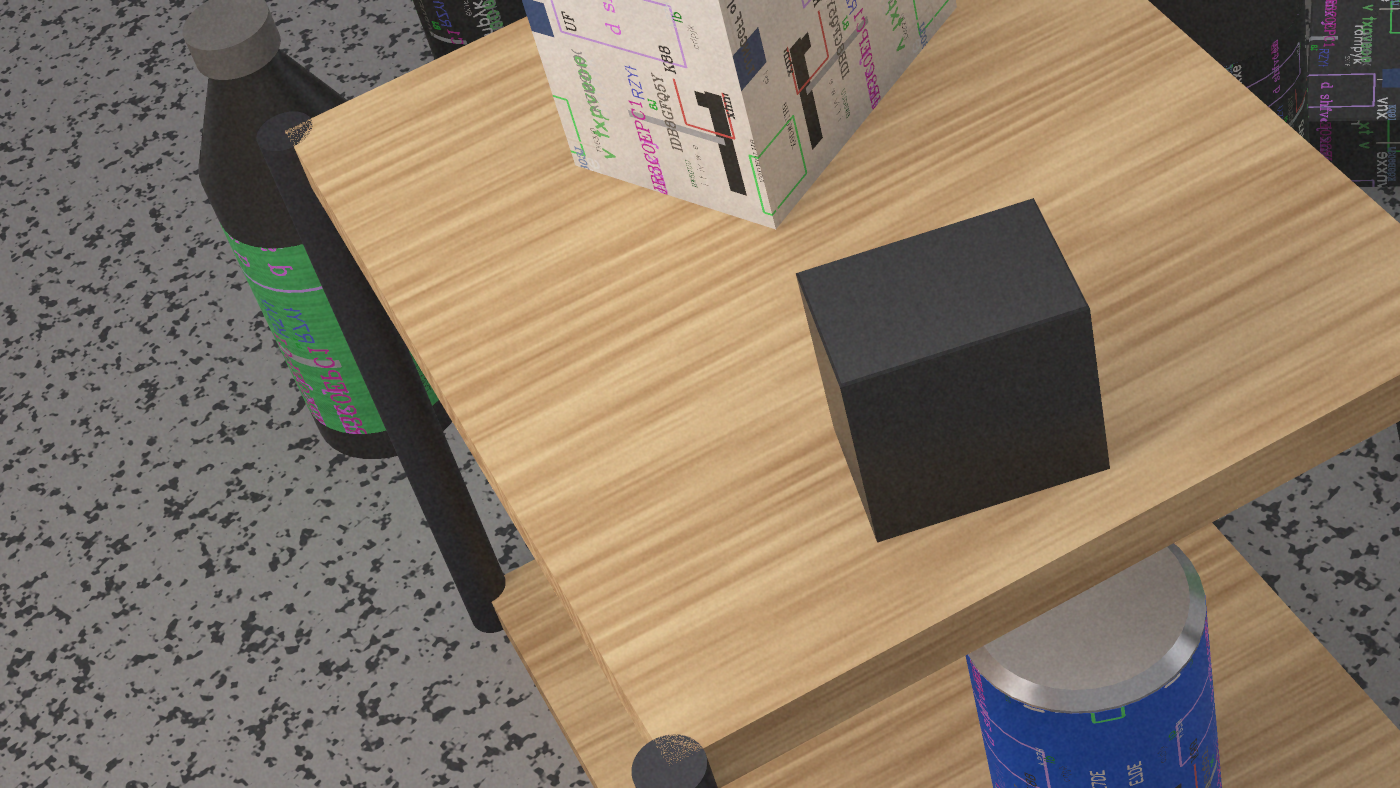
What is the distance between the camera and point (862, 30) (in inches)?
25.48

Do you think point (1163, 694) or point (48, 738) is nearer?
point (1163, 694)

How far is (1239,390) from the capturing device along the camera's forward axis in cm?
57.4

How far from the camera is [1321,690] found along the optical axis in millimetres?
770

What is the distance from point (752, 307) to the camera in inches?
24.61

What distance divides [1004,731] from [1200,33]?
0.771 feet

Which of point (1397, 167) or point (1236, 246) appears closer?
point (1236, 246)

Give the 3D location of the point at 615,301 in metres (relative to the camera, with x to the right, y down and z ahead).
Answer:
(-0.022, -0.024, 0.637)

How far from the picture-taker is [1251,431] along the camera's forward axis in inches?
22.26

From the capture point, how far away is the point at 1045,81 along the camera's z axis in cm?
66.0

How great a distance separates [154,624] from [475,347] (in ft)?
1.06

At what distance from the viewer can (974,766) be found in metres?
0.78

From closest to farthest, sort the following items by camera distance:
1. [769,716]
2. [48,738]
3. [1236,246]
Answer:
[769,716], [1236,246], [48,738]

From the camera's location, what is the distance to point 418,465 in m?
0.81

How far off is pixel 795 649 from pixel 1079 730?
0.425 ft

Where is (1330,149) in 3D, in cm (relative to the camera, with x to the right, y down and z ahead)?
(23.6, -9.2, 92.2)

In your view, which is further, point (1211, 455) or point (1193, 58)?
point (1193, 58)

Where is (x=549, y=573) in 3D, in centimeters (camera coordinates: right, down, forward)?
(-3.6, 4.3, 58.6)

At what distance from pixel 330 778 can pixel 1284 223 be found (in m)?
0.40

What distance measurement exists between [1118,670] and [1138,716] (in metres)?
0.01

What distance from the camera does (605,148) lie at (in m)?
0.66

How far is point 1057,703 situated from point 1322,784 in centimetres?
14.6

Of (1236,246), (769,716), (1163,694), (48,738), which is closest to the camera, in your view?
(769,716)
